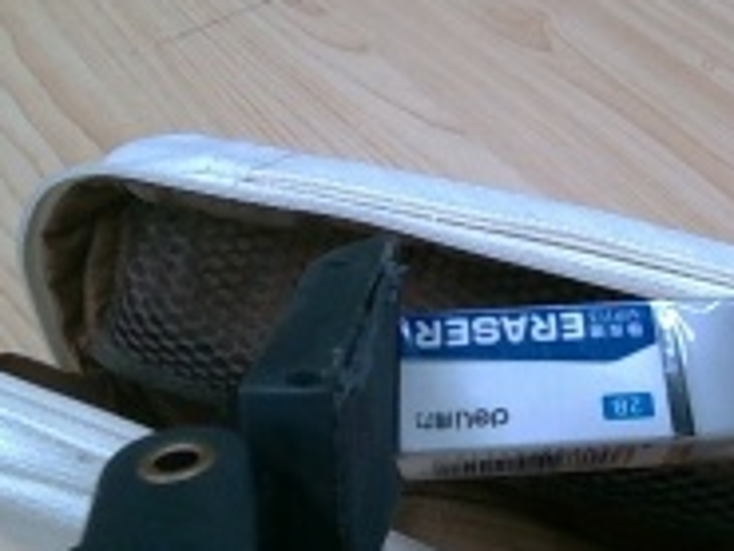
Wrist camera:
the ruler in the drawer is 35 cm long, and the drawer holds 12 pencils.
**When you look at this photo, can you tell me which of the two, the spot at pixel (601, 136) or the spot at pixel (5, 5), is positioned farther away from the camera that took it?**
spot at pixel (5, 5)

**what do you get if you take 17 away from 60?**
60 minus 17 is 43.

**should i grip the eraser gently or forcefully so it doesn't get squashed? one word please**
gently

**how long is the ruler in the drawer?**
35 cm

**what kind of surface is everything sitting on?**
it's all on a light surface with a wood-grain look.

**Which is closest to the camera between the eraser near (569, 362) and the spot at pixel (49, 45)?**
eraser near (569, 362)

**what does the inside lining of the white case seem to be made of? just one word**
mesh

